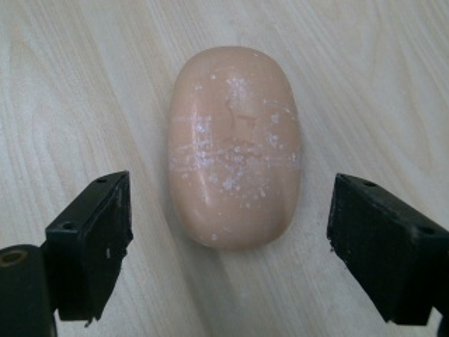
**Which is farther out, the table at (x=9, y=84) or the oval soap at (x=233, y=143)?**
table

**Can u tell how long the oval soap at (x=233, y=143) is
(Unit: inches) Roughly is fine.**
4

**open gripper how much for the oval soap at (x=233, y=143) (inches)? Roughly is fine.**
2

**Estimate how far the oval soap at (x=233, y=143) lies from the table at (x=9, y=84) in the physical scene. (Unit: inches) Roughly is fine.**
5

